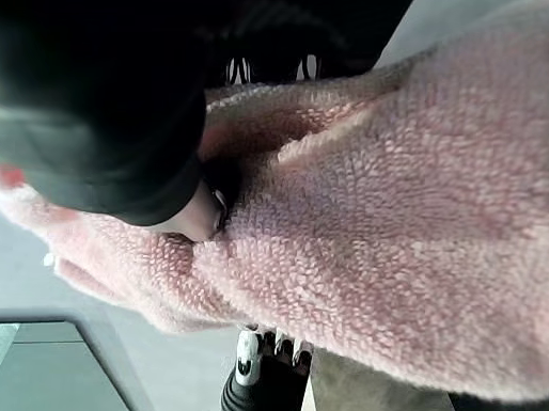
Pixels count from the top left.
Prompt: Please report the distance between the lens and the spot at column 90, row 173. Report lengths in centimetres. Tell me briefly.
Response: Depth: 6.1 cm.

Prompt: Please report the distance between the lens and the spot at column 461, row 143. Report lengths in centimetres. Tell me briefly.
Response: Depth: 11.0 cm.

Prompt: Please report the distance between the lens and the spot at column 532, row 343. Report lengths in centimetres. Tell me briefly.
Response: Depth: 10.9 cm.

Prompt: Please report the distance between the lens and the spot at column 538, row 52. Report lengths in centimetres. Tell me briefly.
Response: Depth: 11.3 cm.

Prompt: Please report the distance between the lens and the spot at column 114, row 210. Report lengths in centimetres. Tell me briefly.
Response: Depth: 8.4 cm.

